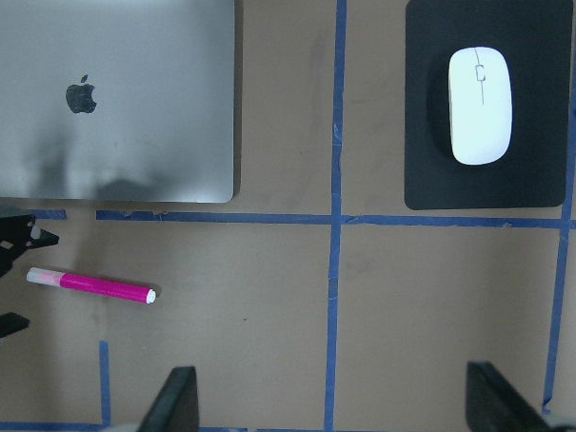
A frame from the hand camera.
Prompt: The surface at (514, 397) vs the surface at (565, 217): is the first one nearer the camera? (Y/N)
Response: Y.

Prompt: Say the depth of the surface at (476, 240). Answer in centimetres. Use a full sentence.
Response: The surface at (476, 240) appears at a camera distance of 46.0 centimeters.

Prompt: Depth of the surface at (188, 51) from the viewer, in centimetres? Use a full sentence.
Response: The distance between the lens and the surface at (188, 51) is 43.7 centimeters.

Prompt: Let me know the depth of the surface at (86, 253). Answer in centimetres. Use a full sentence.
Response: The distance from the camera to the surface at (86, 253) is 47.4 centimeters.

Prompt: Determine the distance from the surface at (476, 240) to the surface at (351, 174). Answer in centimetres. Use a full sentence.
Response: The segment joining the surface at (476, 240) and the surface at (351, 174) has a length of 14.8 centimeters.

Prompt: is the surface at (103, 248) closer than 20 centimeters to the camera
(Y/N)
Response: N.

